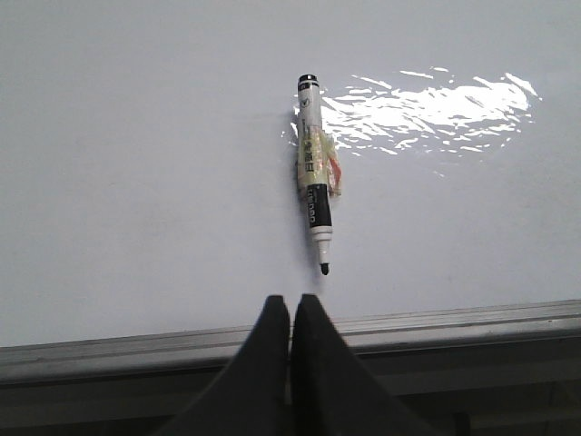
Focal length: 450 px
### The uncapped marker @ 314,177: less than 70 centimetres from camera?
yes

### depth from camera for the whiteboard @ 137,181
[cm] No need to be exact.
approximately 31 centimetres

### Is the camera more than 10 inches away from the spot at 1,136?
yes

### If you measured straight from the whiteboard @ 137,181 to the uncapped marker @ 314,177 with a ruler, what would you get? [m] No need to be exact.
approximately 0.12 metres

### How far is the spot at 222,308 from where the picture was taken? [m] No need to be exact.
approximately 0.28 metres

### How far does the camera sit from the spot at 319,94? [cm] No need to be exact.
approximately 31 centimetres

